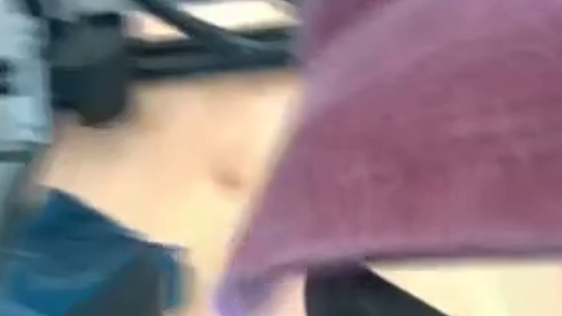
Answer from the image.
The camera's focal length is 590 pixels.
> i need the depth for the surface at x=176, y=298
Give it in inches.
18.7 inches
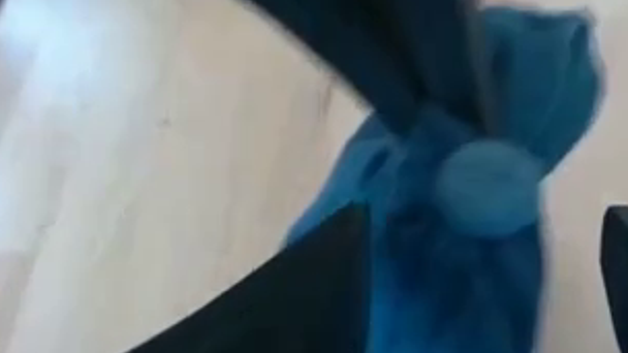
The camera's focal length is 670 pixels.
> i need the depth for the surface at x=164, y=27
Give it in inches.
16.4 inches
